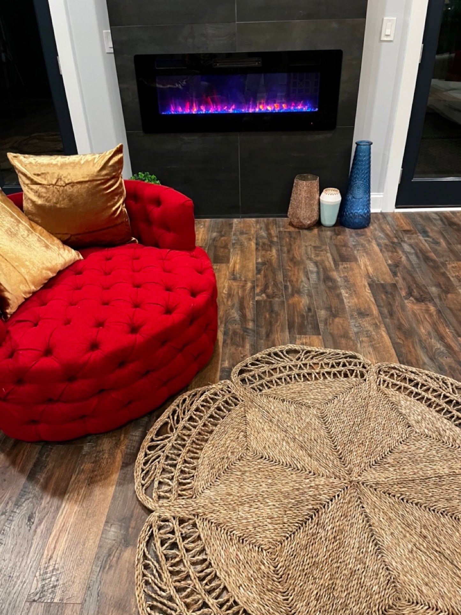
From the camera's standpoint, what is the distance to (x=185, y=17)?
296 centimetres

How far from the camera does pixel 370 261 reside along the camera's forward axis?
304cm

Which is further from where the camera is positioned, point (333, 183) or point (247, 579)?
point (333, 183)

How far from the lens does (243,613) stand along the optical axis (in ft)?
4.55

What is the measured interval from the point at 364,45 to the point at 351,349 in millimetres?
2031

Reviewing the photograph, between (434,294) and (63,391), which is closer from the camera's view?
(63,391)

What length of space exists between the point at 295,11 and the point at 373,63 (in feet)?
2.01

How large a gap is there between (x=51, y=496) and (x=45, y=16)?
2.93 metres

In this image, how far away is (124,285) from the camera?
1966 mm

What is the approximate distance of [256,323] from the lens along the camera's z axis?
97.5 inches

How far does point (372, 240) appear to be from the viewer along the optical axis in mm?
3287

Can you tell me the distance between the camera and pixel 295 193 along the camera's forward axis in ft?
11.2

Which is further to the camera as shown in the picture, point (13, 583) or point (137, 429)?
point (137, 429)

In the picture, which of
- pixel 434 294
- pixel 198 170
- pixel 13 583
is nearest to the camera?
pixel 13 583

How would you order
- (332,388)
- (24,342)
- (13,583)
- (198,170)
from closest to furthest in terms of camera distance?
(13,583)
(24,342)
(332,388)
(198,170)

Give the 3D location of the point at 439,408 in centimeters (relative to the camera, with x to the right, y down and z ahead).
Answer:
(83, 40, 197)

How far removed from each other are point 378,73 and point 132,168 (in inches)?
68.9

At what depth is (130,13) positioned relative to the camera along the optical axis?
296 centimetres

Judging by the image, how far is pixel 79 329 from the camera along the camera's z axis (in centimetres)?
176

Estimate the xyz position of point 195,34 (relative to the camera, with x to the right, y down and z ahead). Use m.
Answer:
(-0.21, -1.65, 3.01)

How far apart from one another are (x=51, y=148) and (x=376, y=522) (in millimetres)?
3431

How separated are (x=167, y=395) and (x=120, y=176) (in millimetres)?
989

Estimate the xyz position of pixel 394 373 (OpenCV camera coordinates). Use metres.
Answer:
(0.71, 0.28, 2.14)
